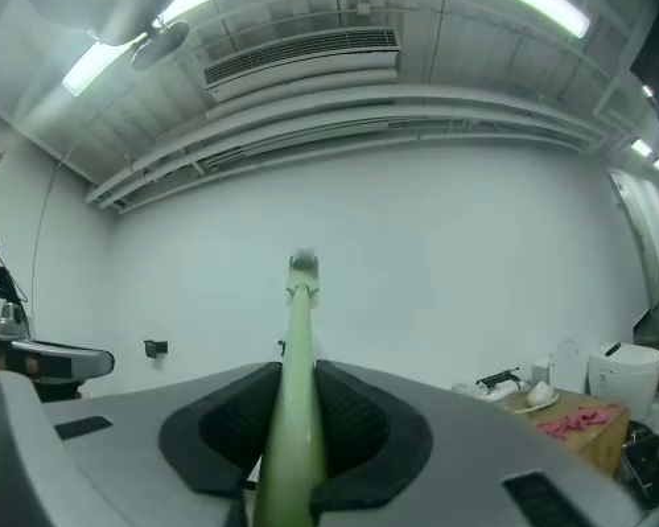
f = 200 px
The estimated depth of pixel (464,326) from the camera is 115.7 cm.
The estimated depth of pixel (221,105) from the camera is 107.1 cm.
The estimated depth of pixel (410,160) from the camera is 149.0 cm.
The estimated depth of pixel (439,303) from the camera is 121.2 cm.
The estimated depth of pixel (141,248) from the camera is 150.5 cm.
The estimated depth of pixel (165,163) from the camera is 129.2 cm.
